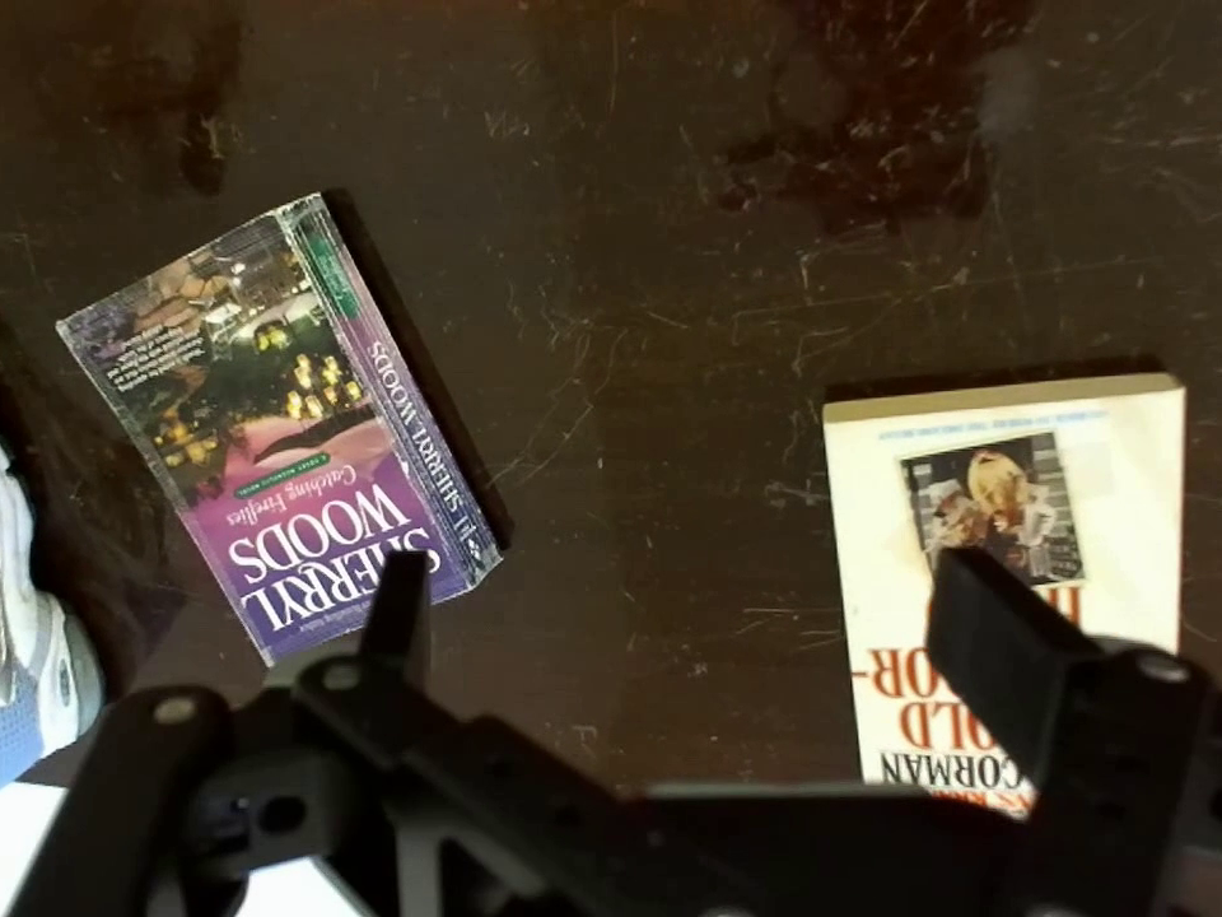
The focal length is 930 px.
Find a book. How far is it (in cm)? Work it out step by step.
Location: (241, 358)
Edge pixels: (172, 501), (412, 378)
Size in the image = √((412 - 172)² + (501 - 378)²) = 270 px
True size ≈ 11.3 cm
Distance = focal length · true size / size in the image = 930 · 11.3 / 270 = 38.9 cm
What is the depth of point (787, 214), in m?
0.321
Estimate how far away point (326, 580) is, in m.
0.398
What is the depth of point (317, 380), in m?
0.366
